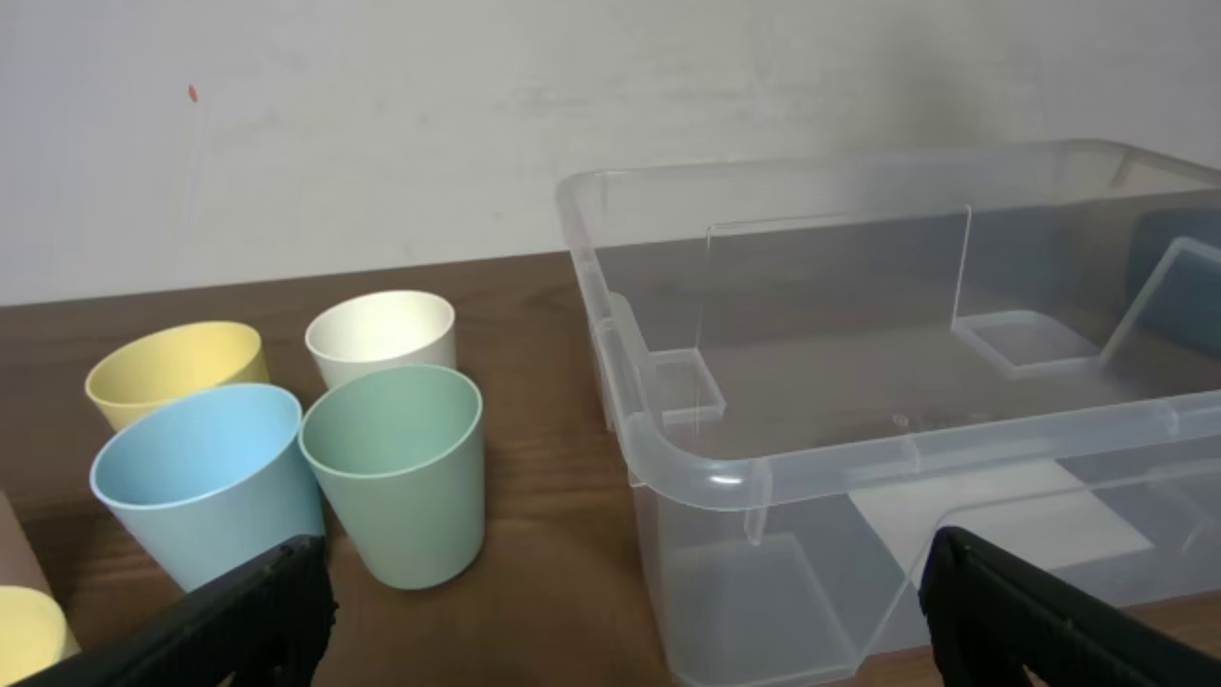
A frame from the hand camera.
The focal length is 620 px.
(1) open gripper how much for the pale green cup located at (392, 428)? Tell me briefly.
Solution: Just about 6.6 cm.
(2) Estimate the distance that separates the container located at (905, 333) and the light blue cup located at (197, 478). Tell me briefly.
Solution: roughly 45.6 cm
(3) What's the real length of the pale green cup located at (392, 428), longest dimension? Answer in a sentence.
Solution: I'd say 10.2 cm.
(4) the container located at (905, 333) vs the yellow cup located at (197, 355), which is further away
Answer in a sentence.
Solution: The container is further away.
